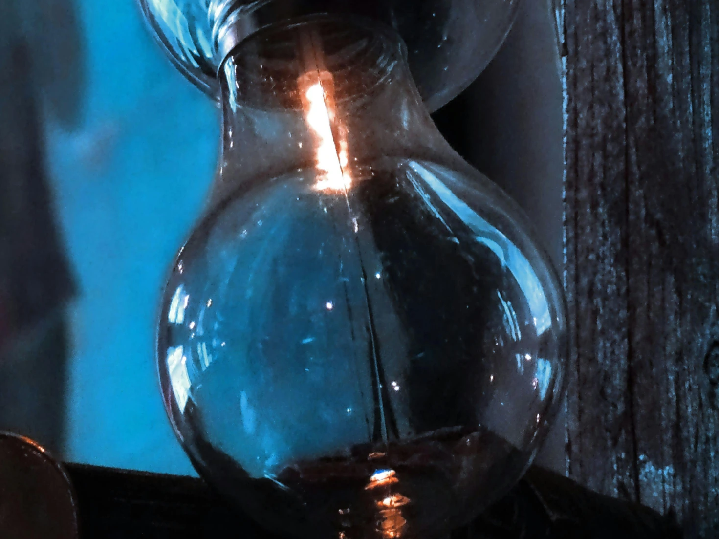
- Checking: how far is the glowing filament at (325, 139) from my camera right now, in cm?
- Maybe 25.5 centimetres.
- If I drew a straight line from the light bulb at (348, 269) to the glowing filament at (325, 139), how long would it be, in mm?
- roughly 26 millimetres
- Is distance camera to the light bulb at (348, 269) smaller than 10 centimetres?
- No
